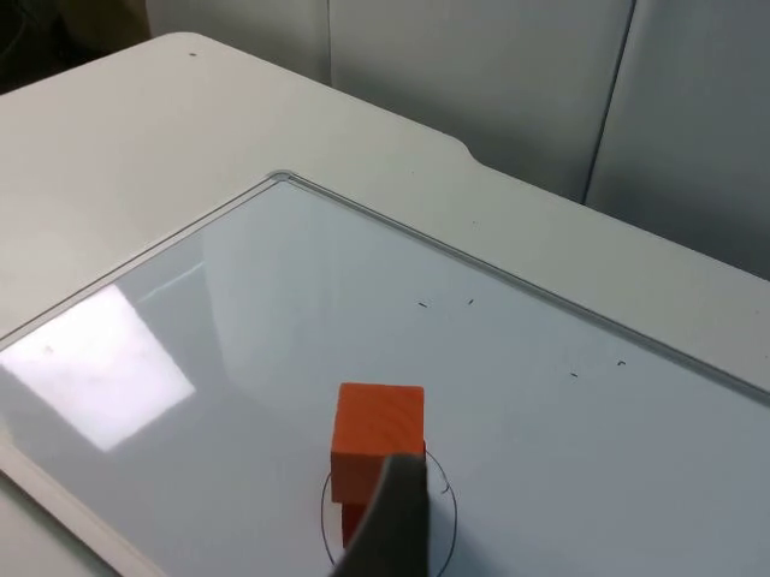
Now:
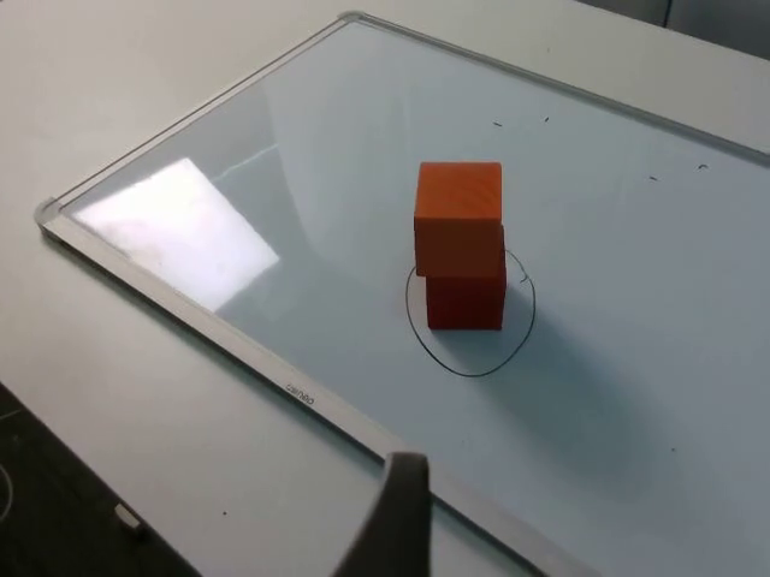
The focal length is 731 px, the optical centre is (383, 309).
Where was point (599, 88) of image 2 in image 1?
[523, 269]
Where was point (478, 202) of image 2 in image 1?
[399, 435]
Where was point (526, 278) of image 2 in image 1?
[448, 488]
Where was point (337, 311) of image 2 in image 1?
[245, 523]
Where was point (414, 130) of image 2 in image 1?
[339, 306]
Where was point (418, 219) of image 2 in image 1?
[334, 452]
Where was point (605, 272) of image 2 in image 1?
[528, 483]
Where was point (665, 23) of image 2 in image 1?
[584, 198]
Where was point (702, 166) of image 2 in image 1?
[620, 362]
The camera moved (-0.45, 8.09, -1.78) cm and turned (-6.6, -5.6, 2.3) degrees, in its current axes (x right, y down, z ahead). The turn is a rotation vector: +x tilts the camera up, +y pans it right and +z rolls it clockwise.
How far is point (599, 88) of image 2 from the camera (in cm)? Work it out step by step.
In image 1: (523, 269)
Lens distortion: small
With the camera's turn undone = (523, 269) rotated by (6.6, 5.6, -2.3) degrees = (598, 174)
Shift in y = 174 - 88 = 86 px
Pixels from centre = 174 - 309 = -135 px
Depth = (focal length * move down - pixels from centre * move ahead) / shift = (731 * 8.09 - (-135) * (-1.78)) / 86 = (5913.79 - 240.3) / 86 = 5673.49 / 86 = 66.0 cm
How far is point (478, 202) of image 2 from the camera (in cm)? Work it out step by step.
In image 1: (399, 435)
Lens distortion: small
With the camera's turn undone = (399, 435) rotated by (6.6, 5.6, -2.3) degrees = (474, 348)
Shift in y = 348 - 202 = 146 px
Pixels from centre = 348 - 309 = 39 px
Depth = (focal length * move down - pixels from centre * move ahead) / shift = (731 * 8.09 - 39 * (-1.78)) / 146 = (5913.79 - (-69.42)) / 146 = 5983.21 / 146 = 41.0 cm
